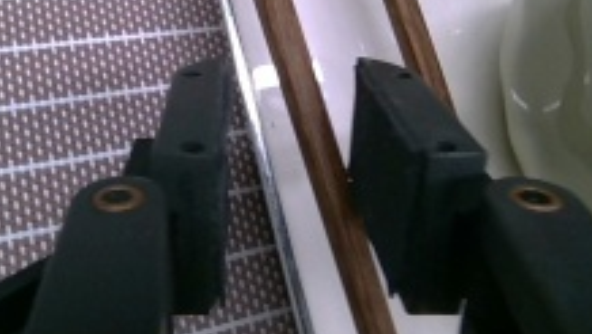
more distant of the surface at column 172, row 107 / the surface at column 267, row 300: The surface at column 267, row 300
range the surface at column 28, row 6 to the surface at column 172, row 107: 55 mm
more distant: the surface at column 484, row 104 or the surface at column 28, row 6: The surface at column 484, row 104
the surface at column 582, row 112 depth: 102 mm
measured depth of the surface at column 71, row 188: 112 mm
